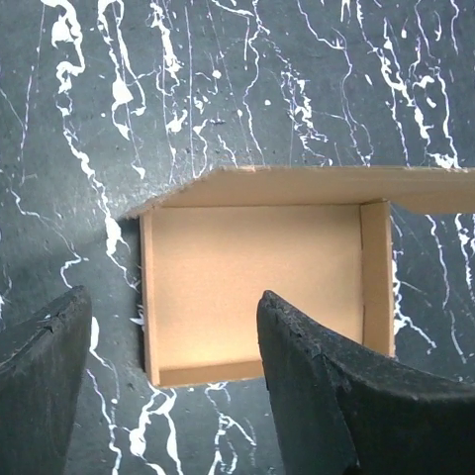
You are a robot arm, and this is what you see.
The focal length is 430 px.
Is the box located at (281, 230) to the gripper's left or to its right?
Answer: I'd say right.
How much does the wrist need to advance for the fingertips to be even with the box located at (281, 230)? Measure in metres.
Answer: The box located at (281, 230): 0.155 m.
